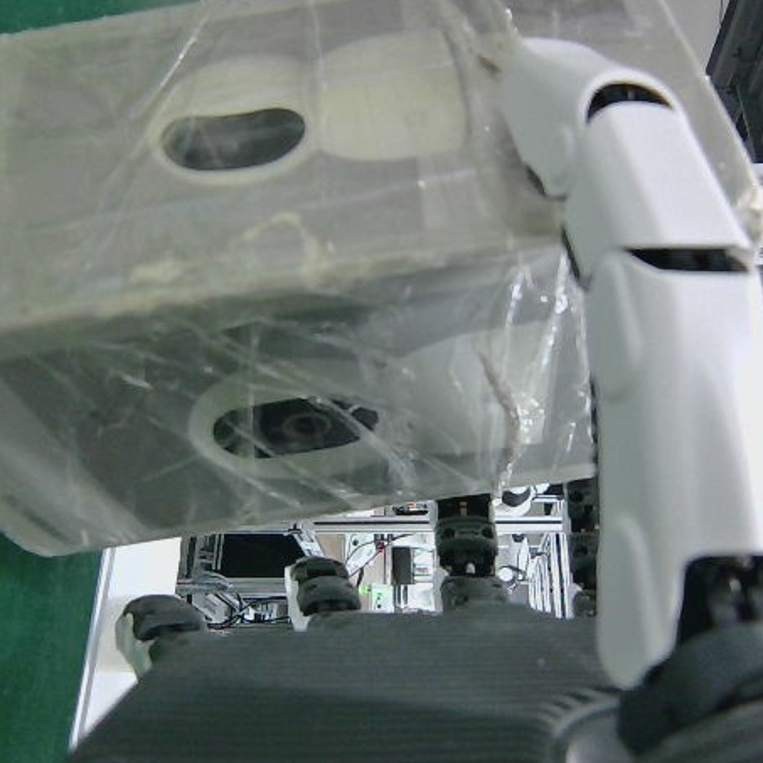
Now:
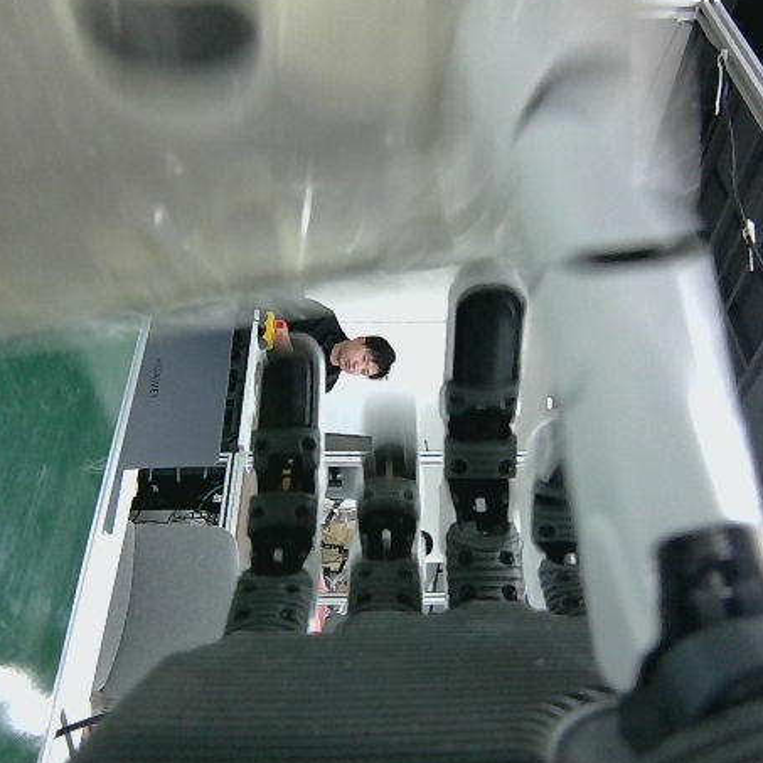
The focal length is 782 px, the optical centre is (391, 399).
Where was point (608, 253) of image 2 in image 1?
moved
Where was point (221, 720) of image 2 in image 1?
on the gripper
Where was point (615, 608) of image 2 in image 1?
on the gripper
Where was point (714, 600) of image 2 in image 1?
on the gripper
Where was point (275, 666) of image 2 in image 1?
on the gripper
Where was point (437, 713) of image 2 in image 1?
on the gripper
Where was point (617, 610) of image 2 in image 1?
on the gripper
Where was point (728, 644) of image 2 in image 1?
on the gripper
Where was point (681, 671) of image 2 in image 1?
on the gripper
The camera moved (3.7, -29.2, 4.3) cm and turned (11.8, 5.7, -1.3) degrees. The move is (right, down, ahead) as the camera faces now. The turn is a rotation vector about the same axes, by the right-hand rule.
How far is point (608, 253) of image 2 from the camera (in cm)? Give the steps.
Match in image 1: it moved, so can't triangulate
Depth ≈ 9.2 cm
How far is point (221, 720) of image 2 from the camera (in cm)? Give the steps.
Match in image 1: it moves with the camera, so can't triangulate
Depth ≈ 8.9 cm
